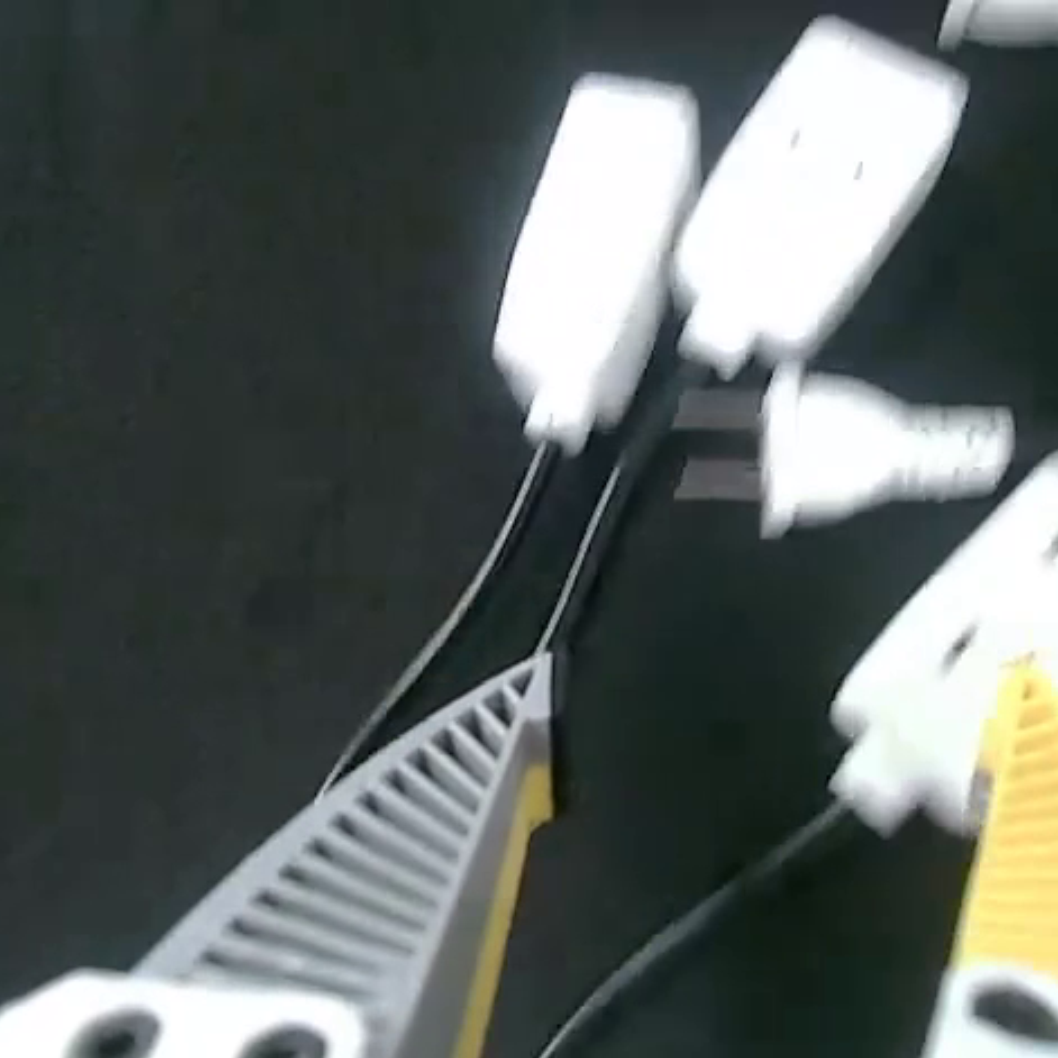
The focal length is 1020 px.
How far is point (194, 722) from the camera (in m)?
0.17
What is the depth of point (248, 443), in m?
0.19
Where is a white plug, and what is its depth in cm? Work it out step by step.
Position in the image: (585, 293)
Opposite edges: (519, 240), (666, 280)
Size in pixels = √((666 - 519)² + (280 - 240)²) = 152 px
True size ≈ 2.5 cm
Depth = focal length × true size / size in pixels = 1020 × 2.5 / 152 = 16.8 cm
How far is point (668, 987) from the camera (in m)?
0.16
